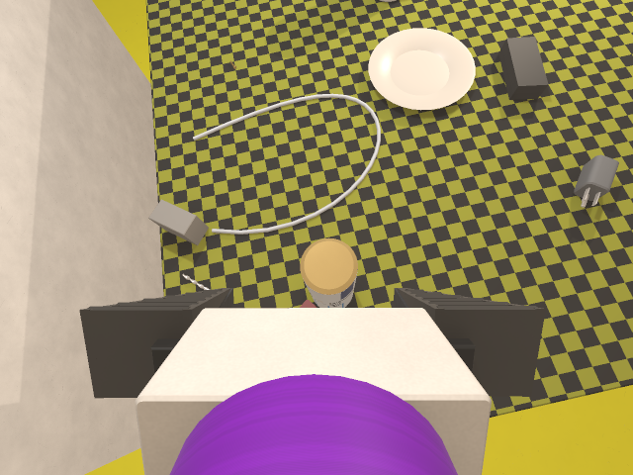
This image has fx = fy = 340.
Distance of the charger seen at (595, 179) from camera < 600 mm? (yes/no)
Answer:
yes
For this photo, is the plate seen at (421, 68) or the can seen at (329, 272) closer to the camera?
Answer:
can
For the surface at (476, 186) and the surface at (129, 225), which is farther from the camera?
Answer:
surface at (129, 225)
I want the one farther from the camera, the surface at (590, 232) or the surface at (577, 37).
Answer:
surface at (577, 37)
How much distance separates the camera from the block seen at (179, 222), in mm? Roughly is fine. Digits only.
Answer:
427
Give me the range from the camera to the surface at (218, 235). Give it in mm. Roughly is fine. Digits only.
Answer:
467
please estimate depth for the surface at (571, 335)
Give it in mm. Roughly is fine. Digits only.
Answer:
395
